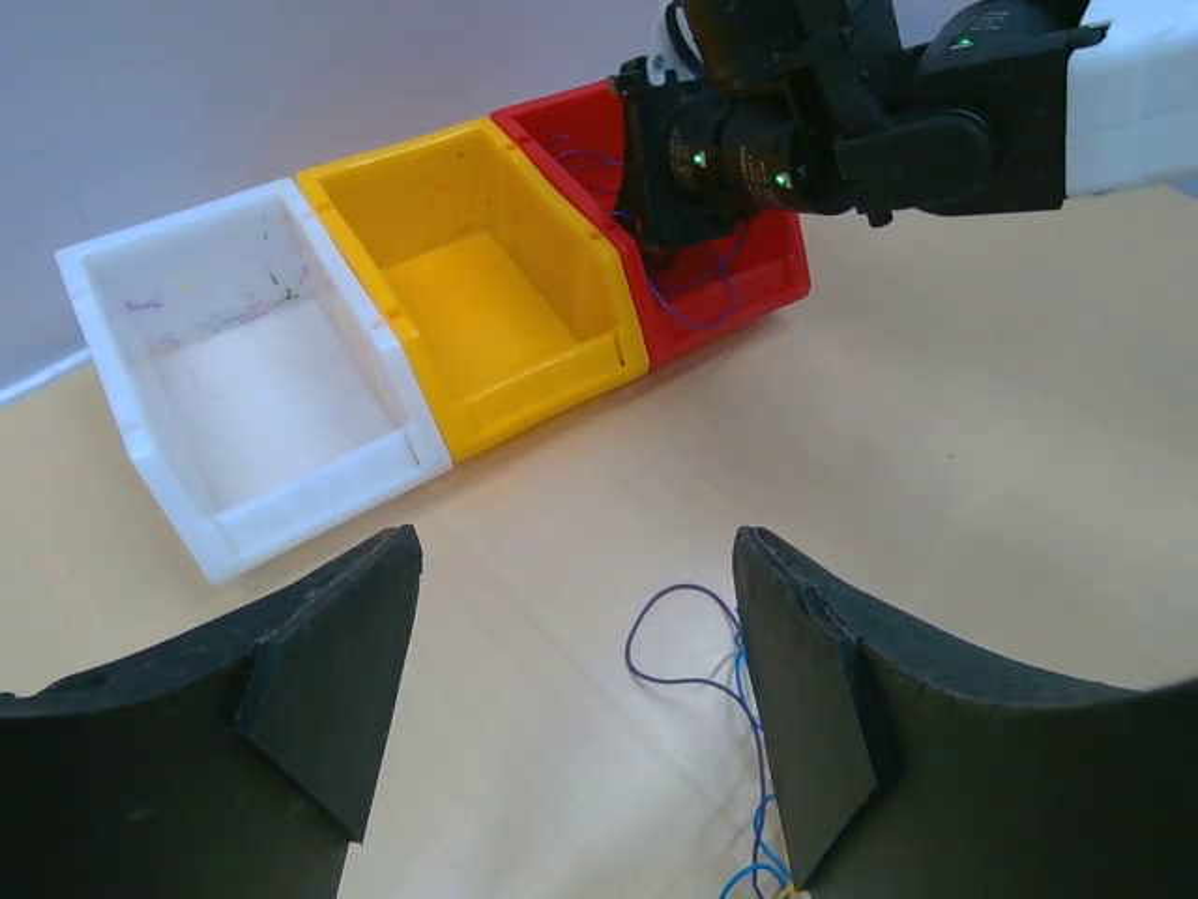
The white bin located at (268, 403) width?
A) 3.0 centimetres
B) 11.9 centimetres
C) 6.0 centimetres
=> B
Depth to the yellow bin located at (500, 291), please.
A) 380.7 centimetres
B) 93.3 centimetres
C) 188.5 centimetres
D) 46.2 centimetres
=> D
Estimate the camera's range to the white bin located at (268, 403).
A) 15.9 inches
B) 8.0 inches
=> A
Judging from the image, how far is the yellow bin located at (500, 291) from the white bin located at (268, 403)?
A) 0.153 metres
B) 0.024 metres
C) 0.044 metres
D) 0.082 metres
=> A
